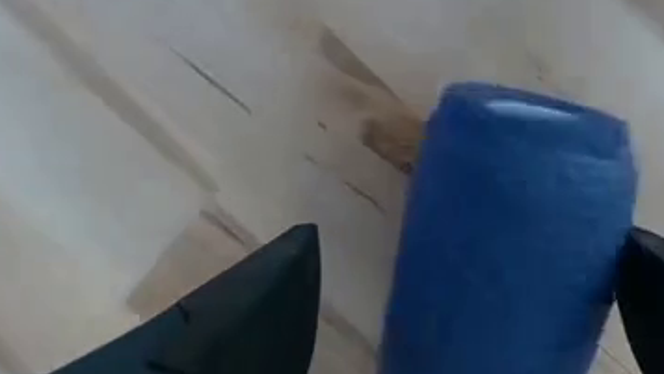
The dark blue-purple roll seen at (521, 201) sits 21 mm from the gripper's fingertips.
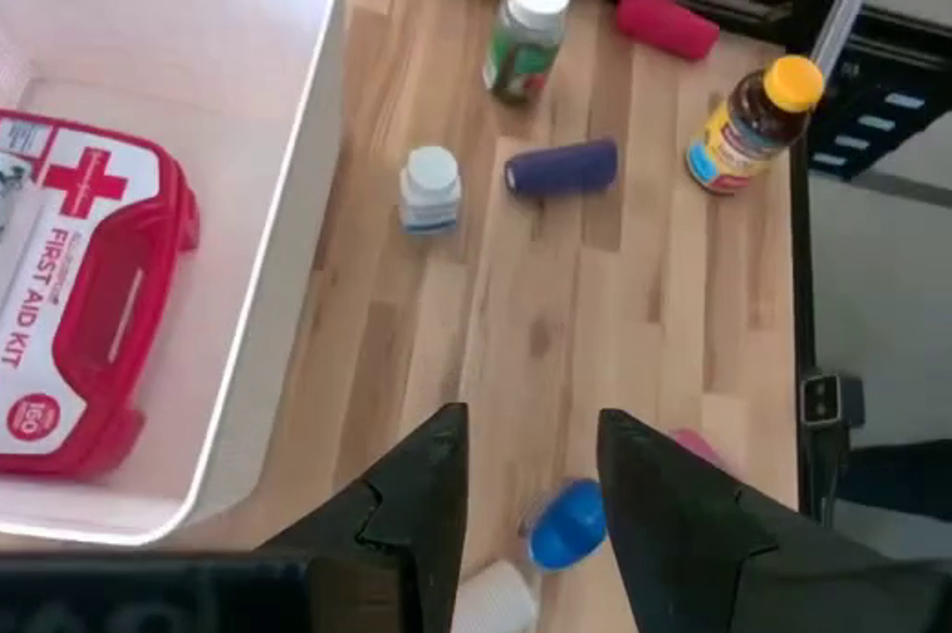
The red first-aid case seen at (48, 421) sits 382 mm from the gripper's fingertips.
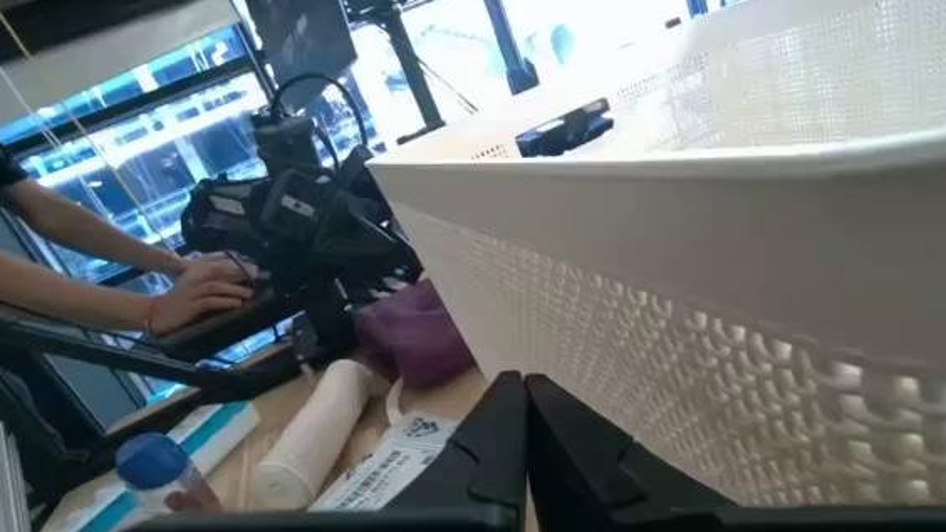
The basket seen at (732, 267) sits 45 mm from the gripper's fingertips.
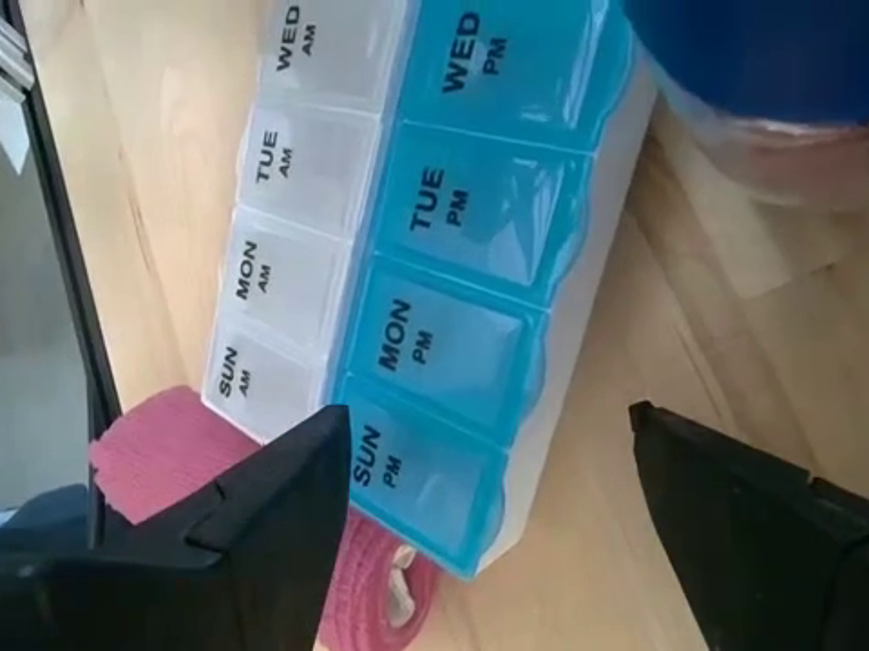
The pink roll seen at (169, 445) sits 110 mm from the gripper's fingertips.
